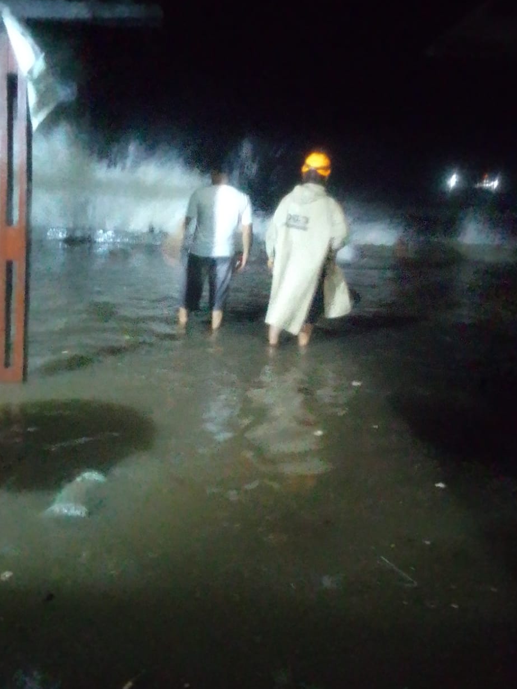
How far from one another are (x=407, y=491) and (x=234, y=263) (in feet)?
13.6

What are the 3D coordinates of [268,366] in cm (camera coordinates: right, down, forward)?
(10, 20, 613)

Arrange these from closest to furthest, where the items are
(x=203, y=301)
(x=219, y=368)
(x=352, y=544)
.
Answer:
(x=352, y=544)
(x=219, y=368)
(x=203, y=301)

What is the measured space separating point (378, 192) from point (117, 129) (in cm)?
721

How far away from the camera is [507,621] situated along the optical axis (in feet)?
8.84

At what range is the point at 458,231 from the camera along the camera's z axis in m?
17.8

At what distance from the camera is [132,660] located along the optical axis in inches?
92.3

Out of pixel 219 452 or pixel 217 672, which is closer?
pixel 217 672

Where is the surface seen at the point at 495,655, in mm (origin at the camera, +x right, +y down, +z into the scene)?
(889, 1159, 2499)

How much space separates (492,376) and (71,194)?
1125cm

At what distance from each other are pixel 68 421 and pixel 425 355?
4.00 metres

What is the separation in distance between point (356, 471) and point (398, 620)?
1411 millimetres

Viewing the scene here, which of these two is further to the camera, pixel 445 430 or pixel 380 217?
pixel 380 217

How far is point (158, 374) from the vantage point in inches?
222

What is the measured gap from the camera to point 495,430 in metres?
4.87

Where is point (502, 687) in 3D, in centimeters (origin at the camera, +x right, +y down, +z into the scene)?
(85, 120, 235)

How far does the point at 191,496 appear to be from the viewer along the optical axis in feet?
11.7

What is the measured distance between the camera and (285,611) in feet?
8.73

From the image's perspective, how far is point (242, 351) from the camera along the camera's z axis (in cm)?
657

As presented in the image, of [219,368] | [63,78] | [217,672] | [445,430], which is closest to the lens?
[217,672]

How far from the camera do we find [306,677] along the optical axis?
7.63 ft

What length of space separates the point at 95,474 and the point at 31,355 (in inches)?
101
